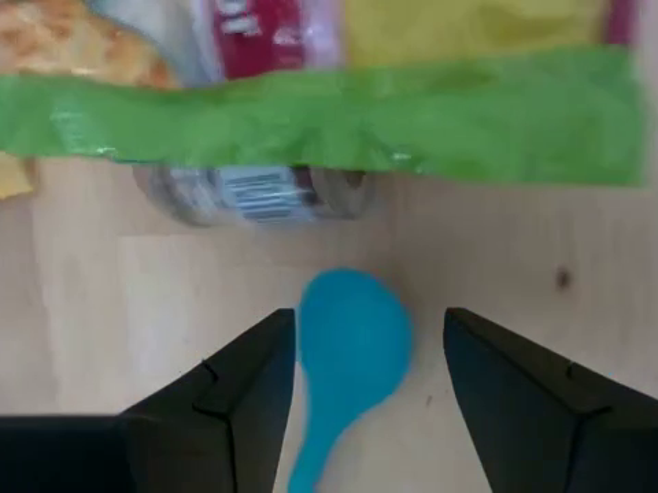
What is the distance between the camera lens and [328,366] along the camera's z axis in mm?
143

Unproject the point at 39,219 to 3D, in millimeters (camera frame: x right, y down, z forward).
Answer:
(-125, -11, 188)

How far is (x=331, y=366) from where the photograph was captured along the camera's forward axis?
143mm

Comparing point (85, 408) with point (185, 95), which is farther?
point (85, 408)

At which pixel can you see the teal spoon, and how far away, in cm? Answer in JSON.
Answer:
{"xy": [351, 348], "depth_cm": 13.9}

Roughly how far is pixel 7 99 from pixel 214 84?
4.7 cm

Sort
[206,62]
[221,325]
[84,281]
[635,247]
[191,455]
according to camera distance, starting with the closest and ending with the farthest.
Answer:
[191,455] → [206,62] → [635,247] → [221,325] → [84,281]

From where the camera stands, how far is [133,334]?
177 millimetres

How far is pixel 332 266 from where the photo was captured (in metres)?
0.140

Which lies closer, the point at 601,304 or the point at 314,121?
the point at 314,121

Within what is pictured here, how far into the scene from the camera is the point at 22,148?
3.44 inches

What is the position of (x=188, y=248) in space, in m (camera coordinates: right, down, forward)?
(-0.051, 0.001, 0.160)

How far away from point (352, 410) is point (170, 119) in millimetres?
106

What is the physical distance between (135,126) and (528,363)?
0.259 ft

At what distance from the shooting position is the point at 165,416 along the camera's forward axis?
57 millimetres

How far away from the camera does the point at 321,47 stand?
63 mm

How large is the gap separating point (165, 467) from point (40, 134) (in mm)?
73

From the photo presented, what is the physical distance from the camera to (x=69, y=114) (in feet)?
0.269
